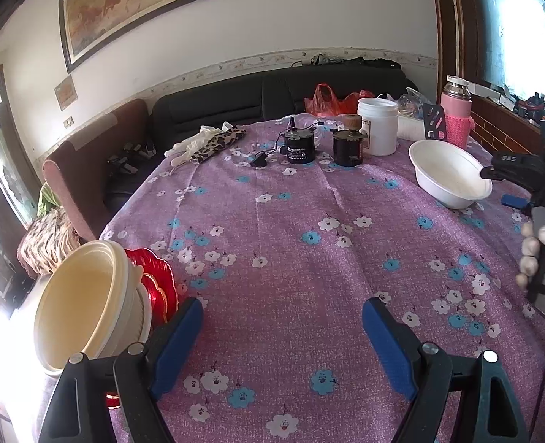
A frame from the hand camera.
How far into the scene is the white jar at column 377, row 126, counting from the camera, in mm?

386 mm.

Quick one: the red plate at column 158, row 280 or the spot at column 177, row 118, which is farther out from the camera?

The spot at column 177, row 118 is more distant.

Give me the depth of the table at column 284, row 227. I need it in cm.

31.0 cm.

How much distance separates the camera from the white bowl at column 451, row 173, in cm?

Estimated at 31.9 cm.

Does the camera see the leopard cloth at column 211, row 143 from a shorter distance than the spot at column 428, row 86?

Yes.

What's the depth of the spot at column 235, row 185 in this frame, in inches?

16.3 in, roughly.

